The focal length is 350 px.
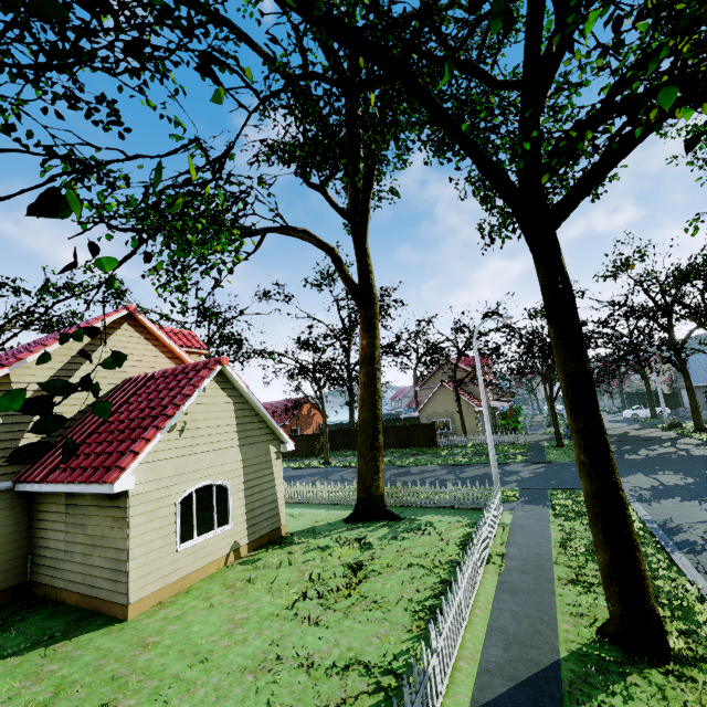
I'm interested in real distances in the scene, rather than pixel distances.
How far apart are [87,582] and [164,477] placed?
10.4ft

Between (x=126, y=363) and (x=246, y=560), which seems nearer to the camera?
(x=246, y=560)

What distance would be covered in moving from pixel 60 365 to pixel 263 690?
12.0m

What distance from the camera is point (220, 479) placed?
11.4m

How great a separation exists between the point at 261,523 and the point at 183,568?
314cm

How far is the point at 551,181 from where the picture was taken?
1127 centimetres

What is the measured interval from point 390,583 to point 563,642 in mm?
3905

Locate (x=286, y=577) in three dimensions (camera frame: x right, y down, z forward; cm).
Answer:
(-187, 625, 988)

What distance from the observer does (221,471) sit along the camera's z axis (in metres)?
11.5

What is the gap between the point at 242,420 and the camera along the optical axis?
1270cm

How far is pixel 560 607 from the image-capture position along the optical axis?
750 cm

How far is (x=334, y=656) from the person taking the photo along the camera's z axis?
6.53m

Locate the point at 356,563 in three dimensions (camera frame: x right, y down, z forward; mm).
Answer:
(77, 5897, 9906)

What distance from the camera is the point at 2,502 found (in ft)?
34.4

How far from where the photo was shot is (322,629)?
24.2 feet

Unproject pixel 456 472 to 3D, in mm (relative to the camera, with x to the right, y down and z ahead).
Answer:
(6716, 7721, 22984)

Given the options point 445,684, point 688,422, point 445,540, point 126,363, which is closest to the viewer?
point 445,684

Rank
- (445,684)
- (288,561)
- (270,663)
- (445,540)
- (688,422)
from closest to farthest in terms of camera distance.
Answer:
1. (445,684)
2. (270,663)
3. (288,561)
4. (445,540)
5. (688,422)

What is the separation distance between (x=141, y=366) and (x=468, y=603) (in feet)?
47.0

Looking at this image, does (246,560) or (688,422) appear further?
(688,422)

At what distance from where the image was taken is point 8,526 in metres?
10.5

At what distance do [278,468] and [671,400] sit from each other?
5575 cm
